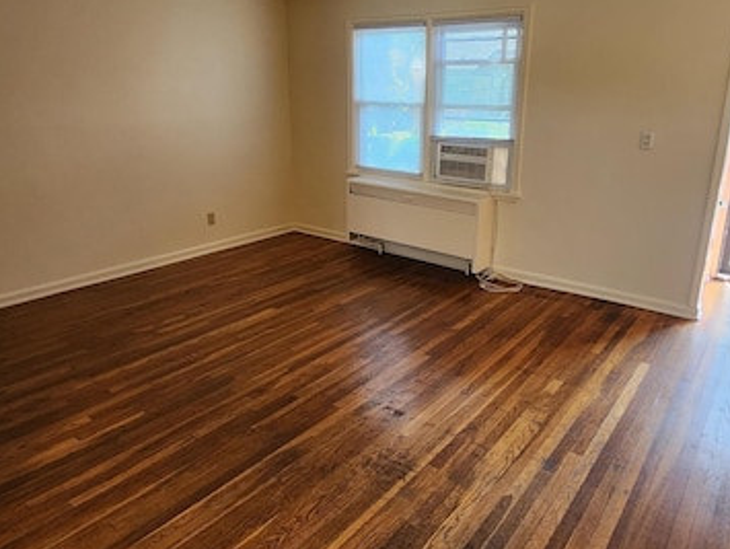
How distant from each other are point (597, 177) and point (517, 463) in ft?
7.94

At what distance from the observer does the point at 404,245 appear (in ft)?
16.3

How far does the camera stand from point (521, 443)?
7.98ft

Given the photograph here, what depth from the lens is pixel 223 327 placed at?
144 inches

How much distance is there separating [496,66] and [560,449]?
303 centimetres

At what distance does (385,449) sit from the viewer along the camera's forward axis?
2428 millimetres

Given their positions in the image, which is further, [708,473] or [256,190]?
[256,190]

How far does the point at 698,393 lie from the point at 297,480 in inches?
83.5

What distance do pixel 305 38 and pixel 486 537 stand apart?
4830mm

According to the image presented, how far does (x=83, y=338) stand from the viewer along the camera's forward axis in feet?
11.6

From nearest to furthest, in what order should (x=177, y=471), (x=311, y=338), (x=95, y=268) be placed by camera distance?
(x=177, y=471) < (x=311, y=338) < (x=95, y=268)

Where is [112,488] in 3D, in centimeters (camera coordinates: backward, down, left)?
(-226, 84, 98)

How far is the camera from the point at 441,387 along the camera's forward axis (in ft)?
9.54

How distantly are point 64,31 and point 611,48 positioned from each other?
387 cm

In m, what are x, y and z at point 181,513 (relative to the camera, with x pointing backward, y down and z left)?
(-2.12, 0.89, 0.67)

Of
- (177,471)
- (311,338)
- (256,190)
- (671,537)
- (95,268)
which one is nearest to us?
(671,537)

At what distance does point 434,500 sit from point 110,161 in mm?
3727

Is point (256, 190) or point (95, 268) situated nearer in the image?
point (95, 268)

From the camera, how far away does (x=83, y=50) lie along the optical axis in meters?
4.10

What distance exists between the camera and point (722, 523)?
6.35 ft

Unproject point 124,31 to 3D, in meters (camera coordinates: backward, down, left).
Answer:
(-4.28, -1.89, 1.84)

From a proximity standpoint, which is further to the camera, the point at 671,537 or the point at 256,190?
the point at 256,190

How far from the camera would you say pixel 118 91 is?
436 centimetres
